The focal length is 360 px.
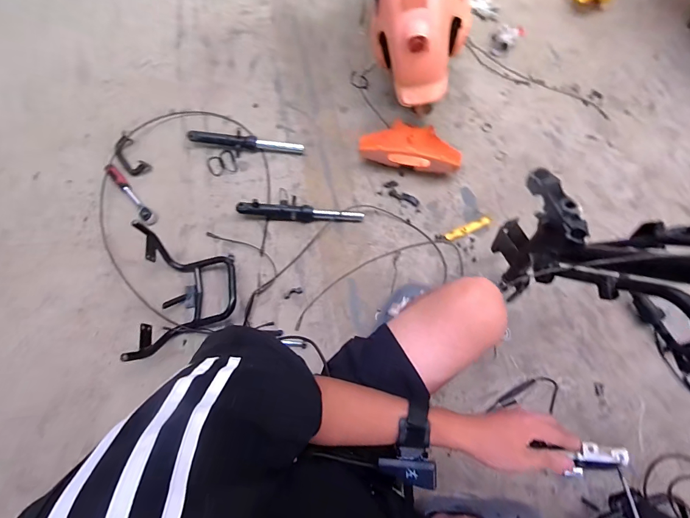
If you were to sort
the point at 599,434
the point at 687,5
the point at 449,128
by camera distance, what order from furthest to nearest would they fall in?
1. the point at 687,5
2. the point at 449,128
3. the point at 599,434

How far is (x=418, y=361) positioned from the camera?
0.47 m

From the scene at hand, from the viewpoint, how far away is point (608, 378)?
2.949ft

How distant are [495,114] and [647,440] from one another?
1.00 metres

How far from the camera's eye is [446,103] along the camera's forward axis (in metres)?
1.21

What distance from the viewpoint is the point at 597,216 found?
1037mm

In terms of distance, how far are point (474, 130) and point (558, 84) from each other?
0.38 metres

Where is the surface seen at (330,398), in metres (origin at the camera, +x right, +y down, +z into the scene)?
(-0.017, 0.170, 0.437)

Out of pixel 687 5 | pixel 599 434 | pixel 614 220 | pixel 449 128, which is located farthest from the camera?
pixel 687 5

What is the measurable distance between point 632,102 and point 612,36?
1.046ft

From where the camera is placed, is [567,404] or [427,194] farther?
[427,194]

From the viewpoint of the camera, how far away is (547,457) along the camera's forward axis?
0.41 m

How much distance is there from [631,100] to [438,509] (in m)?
1.42

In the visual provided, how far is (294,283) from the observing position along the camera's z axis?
37.37 inches

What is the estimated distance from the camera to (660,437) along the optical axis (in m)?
0.87

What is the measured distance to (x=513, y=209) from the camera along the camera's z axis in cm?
107.0

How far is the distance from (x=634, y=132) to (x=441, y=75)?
765mm

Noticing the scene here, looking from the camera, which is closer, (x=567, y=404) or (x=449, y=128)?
(x=567, y=404)

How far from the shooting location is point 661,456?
85.6cm

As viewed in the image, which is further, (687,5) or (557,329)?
(687,5)

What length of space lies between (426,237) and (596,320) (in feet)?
1.67

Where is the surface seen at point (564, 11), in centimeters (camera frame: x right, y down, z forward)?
(84.9, -95.3, 137.1)

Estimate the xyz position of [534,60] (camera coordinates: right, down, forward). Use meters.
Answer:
(0.671, -0.702, 1.258)
